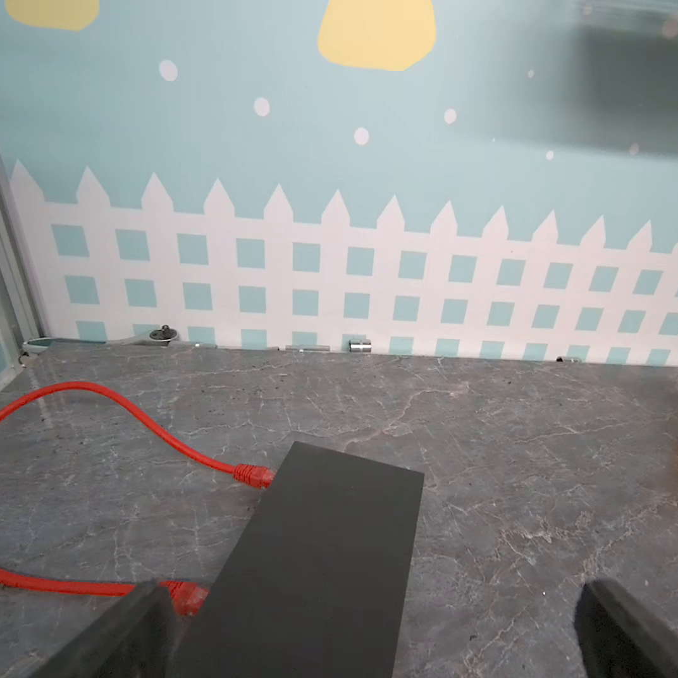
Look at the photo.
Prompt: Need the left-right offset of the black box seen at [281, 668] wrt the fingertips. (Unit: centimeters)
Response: Left by 3.9 cm.

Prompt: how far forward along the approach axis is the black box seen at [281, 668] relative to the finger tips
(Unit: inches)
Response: Approximately 2.1 in.

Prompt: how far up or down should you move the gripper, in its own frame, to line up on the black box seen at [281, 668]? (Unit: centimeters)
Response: Down by 11.4 cm.

